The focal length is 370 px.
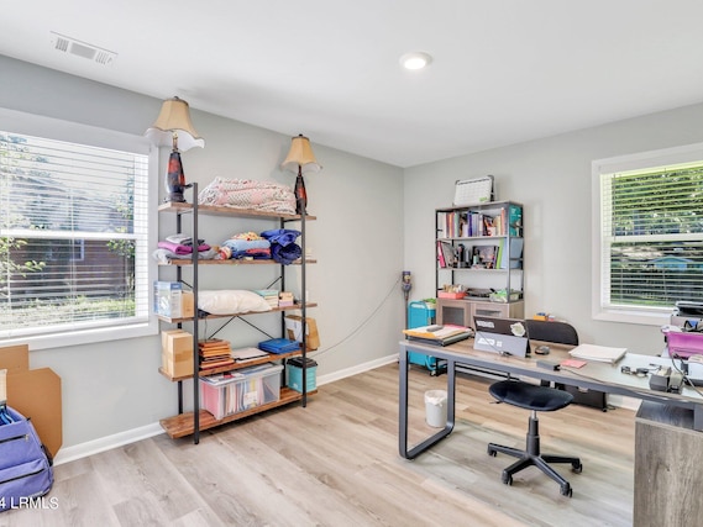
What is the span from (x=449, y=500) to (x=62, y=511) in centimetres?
207

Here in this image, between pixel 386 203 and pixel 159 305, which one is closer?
pixel 159 305

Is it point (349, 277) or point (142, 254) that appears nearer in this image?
point (142, 254)

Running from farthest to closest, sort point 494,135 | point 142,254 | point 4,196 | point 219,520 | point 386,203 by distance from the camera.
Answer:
point 386,203 → point 494,135 → point 142,254 → point 4,196 → point 219,520

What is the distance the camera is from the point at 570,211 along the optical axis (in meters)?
3.61

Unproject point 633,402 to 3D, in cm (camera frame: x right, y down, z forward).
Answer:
(249, 123, 325)

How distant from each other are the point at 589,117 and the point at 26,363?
15.3 ft

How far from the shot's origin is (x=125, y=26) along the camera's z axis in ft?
6.68

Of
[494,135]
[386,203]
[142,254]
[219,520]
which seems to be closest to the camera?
[219,520]

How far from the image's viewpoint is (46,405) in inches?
93.9

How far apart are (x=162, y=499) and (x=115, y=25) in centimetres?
262

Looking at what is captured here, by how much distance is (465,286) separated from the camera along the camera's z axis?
4371mm

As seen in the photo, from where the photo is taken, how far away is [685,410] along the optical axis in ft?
5.40

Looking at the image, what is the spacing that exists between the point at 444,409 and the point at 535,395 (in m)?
0.86

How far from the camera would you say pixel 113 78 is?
2590mm

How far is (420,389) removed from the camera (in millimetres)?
3804

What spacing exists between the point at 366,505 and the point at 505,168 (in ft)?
11.6

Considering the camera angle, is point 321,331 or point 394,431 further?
point 321,331

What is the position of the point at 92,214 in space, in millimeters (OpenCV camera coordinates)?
(-1843, -352, 2655)

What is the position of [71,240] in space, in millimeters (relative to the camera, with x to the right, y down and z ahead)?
(-1930, -162, 2575)

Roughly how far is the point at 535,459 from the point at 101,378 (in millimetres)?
2920

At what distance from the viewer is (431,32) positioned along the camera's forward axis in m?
2.07

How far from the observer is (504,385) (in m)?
2.37
